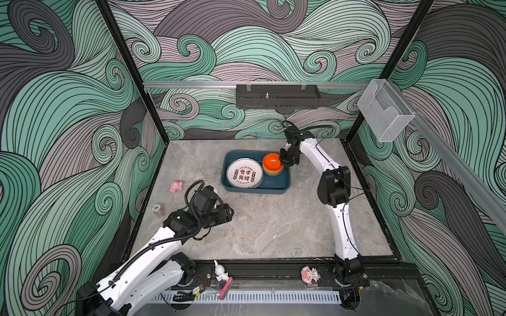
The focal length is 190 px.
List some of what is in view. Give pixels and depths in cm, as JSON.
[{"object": "clear drinking glass", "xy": [209, 171], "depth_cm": 105.3}, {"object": "white plate red circle characters", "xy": [245, 173], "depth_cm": 104.4}, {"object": "blue bowl", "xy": [267, 173], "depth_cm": 103.0}, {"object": "yellow bowl", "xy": [270, 173], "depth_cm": 103.0}, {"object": "teal plastic bin", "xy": [242, 171], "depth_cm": 105.7}, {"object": "small pink toy", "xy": [176, 185], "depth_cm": 98.5}]
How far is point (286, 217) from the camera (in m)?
0.912
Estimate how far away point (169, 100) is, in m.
1.069
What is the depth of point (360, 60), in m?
0.907
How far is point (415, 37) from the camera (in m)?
0.802
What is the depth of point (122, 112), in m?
0.860
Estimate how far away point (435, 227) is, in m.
0.707
